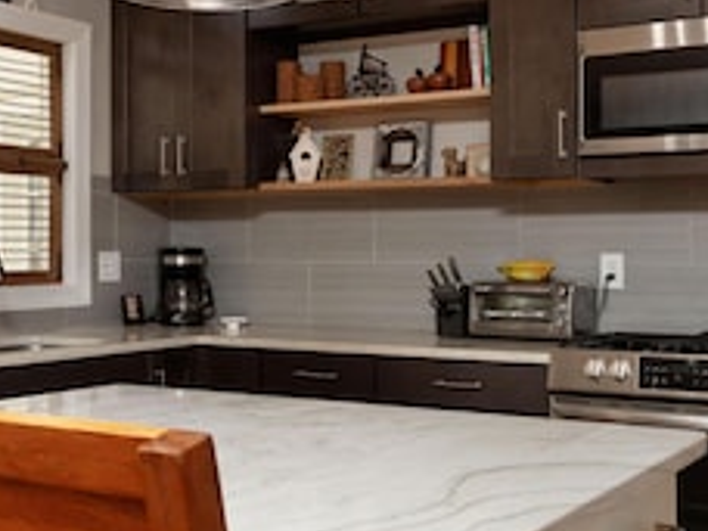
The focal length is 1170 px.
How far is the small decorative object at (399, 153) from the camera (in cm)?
446.5
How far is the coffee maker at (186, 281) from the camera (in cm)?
490.6
